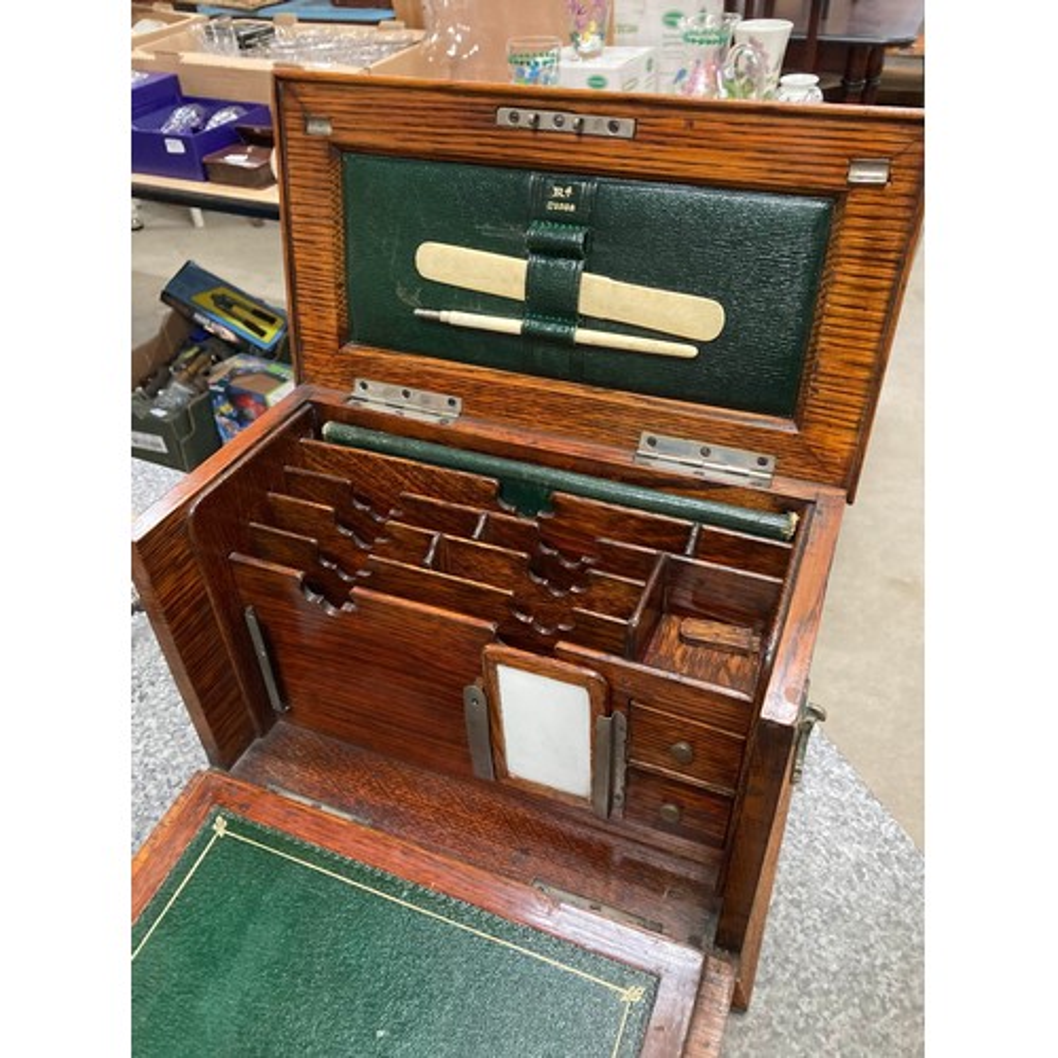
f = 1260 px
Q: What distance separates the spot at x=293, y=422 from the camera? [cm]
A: 84.7
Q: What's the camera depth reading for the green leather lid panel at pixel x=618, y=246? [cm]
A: 77.0
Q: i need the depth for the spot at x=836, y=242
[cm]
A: 72.5
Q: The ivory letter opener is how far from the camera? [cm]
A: 77.9
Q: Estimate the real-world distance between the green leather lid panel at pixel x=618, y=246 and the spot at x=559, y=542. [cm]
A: 19.0
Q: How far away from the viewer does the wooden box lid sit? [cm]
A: 76.1
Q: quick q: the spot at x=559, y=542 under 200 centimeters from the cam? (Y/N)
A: Y.
